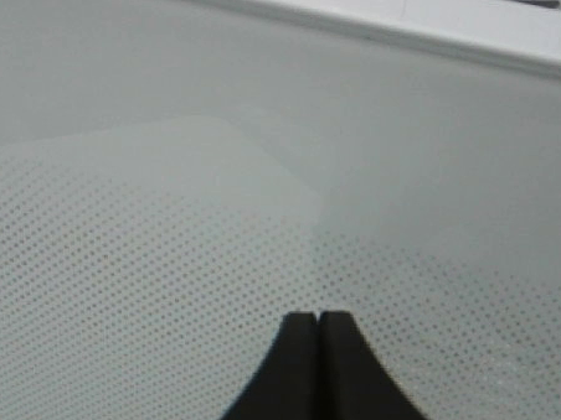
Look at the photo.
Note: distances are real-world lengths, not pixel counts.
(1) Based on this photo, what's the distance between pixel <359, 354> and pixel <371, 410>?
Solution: 1.6 centimetres
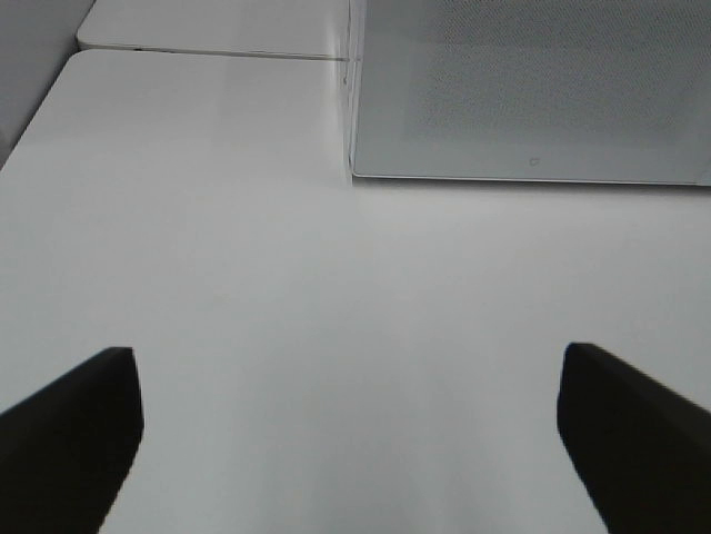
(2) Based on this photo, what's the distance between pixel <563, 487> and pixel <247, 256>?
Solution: 28.4 centimetres
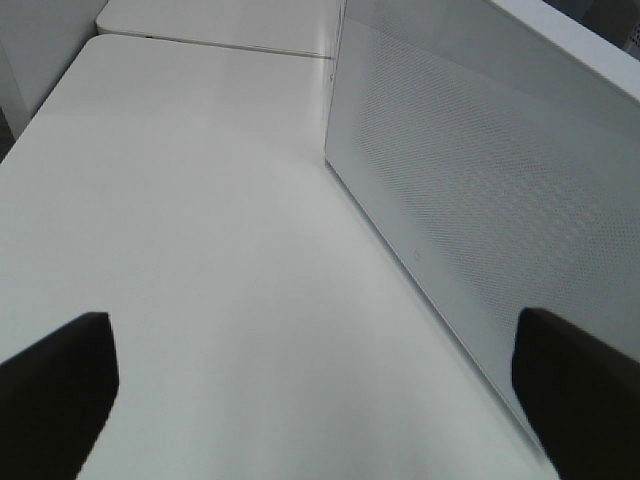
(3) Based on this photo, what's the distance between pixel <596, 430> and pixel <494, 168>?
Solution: 24.0 centimetres
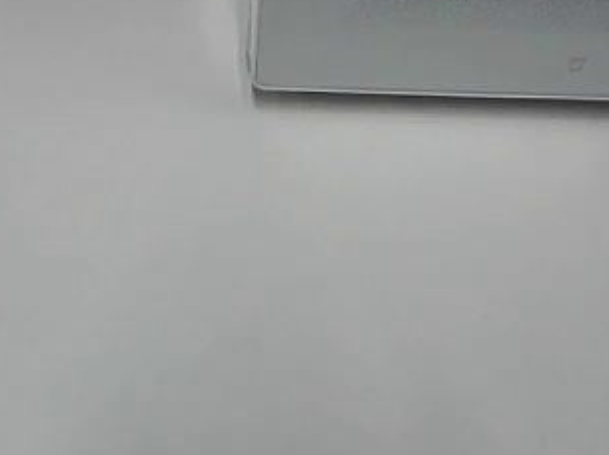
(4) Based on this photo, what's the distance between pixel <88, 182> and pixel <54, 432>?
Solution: 13.4 centimetres
